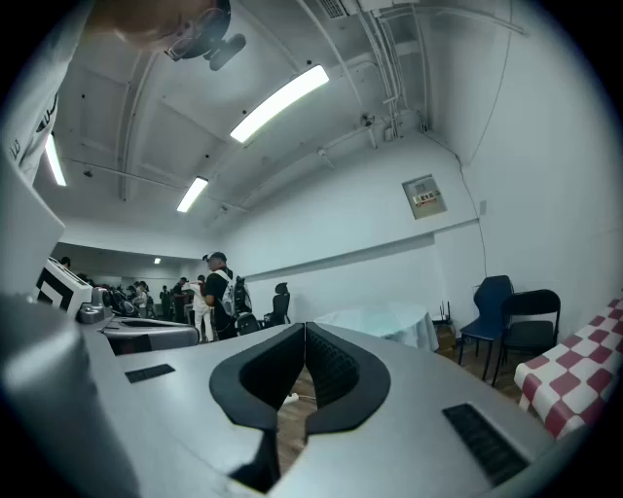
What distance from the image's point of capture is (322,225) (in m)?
2.26

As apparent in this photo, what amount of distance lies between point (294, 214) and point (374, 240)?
144.4cm

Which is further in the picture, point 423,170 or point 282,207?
point 282,207

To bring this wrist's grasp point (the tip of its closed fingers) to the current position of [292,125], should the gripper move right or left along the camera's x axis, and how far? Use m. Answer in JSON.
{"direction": "left", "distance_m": 0.237}

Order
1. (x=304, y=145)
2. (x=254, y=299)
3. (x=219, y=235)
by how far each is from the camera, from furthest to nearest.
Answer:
(x=219, y=235) → (x=254, y=299) → (x=304, y=145)

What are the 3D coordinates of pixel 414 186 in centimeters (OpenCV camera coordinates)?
(137.7, -84.4, 160.9)

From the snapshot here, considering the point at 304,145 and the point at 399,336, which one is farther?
the point at 304,145

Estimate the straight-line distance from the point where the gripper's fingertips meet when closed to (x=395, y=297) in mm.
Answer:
2069

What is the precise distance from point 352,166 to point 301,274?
1991 millimetres

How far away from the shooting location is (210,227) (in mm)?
3907

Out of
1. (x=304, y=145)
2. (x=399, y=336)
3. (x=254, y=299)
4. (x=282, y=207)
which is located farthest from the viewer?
(x=254, y=299)

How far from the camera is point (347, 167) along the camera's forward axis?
2.13 meters

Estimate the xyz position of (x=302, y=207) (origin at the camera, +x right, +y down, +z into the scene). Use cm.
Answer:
(-12.6, -74.4, 250.6)

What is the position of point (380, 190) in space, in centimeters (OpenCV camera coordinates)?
(97.8, -83.4, 184.2)

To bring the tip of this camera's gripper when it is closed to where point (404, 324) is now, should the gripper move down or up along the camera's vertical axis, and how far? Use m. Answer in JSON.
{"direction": "down", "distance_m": 0.422}

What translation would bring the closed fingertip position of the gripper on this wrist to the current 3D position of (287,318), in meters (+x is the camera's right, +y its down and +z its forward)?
(-0.367, 1.121, 2.273)

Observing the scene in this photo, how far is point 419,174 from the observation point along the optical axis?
61.69 inches

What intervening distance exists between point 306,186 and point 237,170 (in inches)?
52.28

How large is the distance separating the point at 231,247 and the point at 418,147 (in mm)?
4420

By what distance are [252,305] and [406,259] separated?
10.547 feet

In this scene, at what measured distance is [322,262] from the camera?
236.5 cm

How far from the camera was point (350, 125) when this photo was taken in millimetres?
1704

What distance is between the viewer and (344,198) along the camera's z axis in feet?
6.94

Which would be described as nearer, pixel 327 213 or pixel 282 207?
pixel 327 213

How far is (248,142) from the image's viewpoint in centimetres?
186.1

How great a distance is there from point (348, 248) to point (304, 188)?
1.38 m

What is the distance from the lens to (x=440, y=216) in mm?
1414
